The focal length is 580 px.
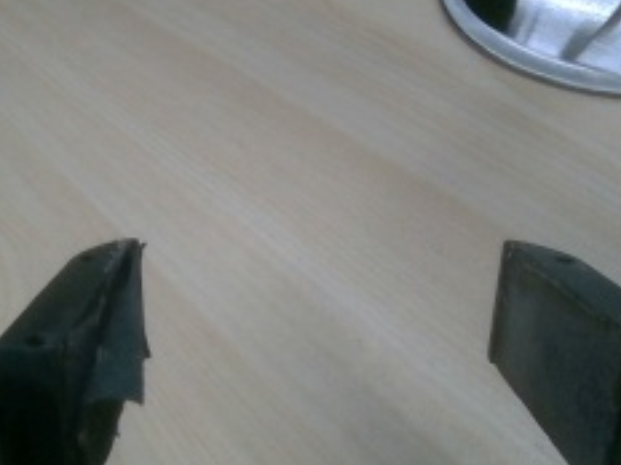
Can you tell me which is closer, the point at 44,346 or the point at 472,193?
the point at 44,346

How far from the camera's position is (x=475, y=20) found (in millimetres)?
225

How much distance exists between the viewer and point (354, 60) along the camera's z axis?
22.8 cm

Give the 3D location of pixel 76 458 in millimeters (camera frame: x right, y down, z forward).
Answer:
(-28, 27, 68)

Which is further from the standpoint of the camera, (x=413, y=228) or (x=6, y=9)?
(x=6, y=9)

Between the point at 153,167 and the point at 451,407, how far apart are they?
0.131 m

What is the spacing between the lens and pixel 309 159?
7.92 inches

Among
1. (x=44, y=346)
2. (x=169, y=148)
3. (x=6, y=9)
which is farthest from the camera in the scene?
(x=6, y=9)

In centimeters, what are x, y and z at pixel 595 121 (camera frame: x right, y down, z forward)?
(9.1, -3.5, 19.3)

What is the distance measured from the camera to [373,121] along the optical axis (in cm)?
20.7

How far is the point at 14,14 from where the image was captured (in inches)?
11.41

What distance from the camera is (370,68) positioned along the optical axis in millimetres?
223

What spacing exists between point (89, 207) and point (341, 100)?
3.91 inches

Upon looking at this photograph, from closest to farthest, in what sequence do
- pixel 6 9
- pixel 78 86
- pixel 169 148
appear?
pixel 169 148, pixel 78 86, pixel 6 9

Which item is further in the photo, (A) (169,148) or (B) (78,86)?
(B) (78,86)

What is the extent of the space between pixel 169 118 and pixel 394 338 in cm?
12.5

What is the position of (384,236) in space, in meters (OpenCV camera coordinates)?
(0.022, 0.001, 0.179)

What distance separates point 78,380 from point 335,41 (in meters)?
0.196

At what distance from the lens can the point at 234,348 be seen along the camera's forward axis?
164mm

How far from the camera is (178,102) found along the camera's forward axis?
0.229 metres

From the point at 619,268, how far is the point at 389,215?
0.064 meters

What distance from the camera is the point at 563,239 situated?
17.0 cm

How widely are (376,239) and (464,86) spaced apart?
71 millimetres
